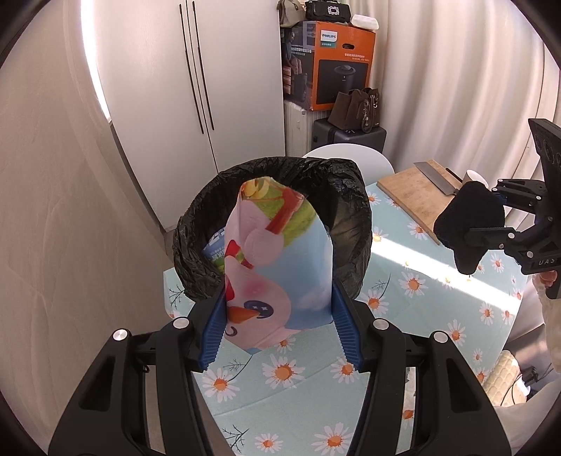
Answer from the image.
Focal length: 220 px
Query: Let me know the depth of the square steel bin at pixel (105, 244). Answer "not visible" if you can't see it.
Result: not visible
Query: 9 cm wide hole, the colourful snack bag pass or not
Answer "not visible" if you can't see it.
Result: Yes.
